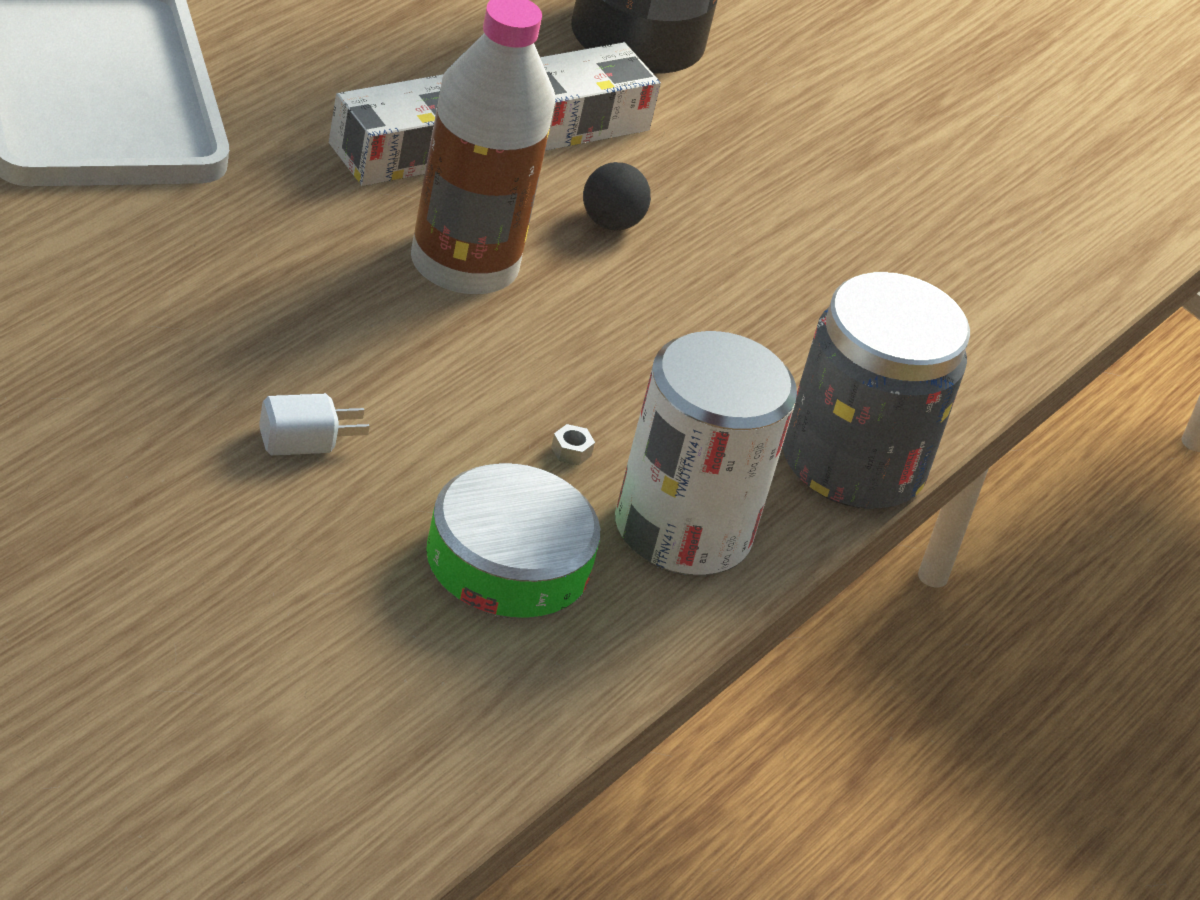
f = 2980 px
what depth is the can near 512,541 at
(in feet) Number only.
4.9

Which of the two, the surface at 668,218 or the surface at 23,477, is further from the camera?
surface at 668,218

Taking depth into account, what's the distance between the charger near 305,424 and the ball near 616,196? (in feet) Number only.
0.9

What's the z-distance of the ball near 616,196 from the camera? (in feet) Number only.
5.7

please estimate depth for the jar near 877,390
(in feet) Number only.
5.1

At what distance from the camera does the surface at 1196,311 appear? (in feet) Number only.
7.7

